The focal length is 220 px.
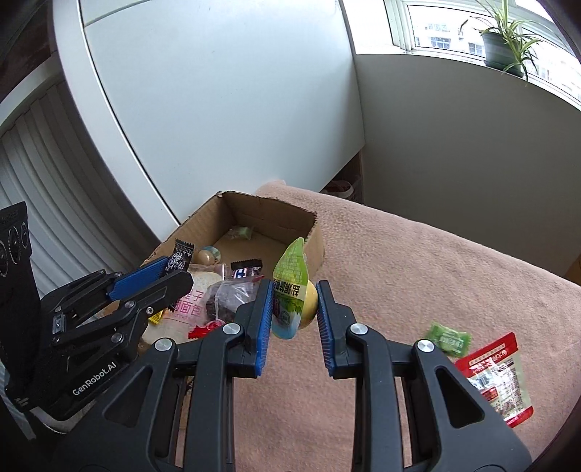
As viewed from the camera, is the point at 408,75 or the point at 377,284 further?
the point at 408,75

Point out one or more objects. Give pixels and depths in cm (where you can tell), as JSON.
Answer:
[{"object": "round sweet", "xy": [208, 256], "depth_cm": 28.0}, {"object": "green lid", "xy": [292, 297], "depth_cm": 9.9}, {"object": "red snack pouch", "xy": [495, 377]}, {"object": "cardboard box", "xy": [315, 247], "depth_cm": 21.9}, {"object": "bread bag", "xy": [187, 308], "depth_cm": 19.7}, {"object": "pink cloth", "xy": [436, 272], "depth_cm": 20.4}]

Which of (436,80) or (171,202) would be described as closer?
(171,202)

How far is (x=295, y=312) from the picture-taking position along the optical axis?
9.9 centimetres

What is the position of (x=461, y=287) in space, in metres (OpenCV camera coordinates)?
(0.180, 0.061, 0.181)

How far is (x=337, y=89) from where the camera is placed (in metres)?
0.50

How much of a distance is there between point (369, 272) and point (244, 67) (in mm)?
364

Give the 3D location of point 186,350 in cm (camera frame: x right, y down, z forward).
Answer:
(-3.8, 4.5, 6.7)

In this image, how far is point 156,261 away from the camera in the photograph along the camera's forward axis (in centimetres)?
14.8

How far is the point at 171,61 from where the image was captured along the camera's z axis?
207mm

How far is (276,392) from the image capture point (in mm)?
160

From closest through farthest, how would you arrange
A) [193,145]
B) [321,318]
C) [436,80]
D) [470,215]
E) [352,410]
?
[321,318] → [352,410] → [193,145] → [436,80] → [470,215]

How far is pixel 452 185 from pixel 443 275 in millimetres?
541

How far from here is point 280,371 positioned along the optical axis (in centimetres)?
17.5

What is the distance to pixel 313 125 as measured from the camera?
0.48 metres

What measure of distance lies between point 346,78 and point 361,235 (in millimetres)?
503

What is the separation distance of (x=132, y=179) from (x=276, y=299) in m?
0.25

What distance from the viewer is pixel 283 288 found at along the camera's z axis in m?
0.10
